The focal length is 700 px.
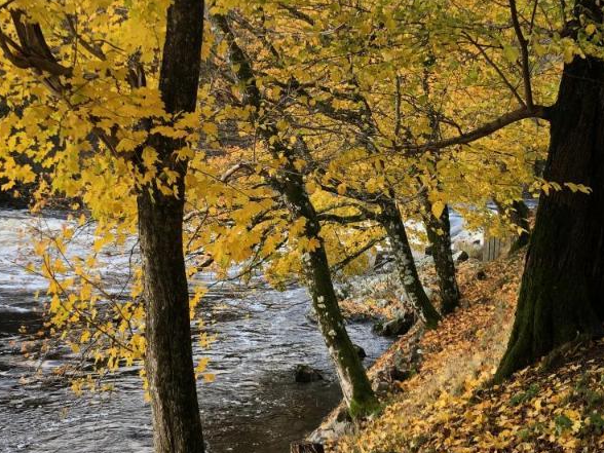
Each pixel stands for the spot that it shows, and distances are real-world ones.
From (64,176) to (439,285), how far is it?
31.7ft

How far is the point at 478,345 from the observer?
9.63 m

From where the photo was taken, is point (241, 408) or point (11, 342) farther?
point (11, 342)

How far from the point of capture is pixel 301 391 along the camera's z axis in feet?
45.3

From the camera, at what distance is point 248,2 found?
5.76m

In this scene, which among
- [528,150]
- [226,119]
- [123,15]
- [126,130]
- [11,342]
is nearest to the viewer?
[126,130]

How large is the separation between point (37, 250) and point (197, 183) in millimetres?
2626

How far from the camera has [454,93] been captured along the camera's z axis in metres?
10.0

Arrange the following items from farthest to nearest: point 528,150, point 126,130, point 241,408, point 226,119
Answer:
1. point 241,408
2. point 528,150
3. point 226,119
4. point 126,130

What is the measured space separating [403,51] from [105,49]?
2.74 meters

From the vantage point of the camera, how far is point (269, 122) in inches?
318

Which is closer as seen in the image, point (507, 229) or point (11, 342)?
point (507, 229)

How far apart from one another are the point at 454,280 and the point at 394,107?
606cm

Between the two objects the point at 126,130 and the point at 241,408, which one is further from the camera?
the point at 241,408

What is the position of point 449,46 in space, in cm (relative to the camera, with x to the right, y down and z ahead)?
(130, -159, 625)

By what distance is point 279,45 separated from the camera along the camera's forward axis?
8.00m

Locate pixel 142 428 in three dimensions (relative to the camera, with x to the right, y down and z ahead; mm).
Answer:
(-2748, 3481, 11792)

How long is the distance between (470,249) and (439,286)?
29.9 feet

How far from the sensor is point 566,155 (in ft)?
22.1

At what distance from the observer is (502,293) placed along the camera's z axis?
12.6m

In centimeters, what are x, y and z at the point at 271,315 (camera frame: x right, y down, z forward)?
(-87, 255, 1972)

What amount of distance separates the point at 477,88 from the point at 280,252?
12.0ft

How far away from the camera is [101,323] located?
8043 millimetres
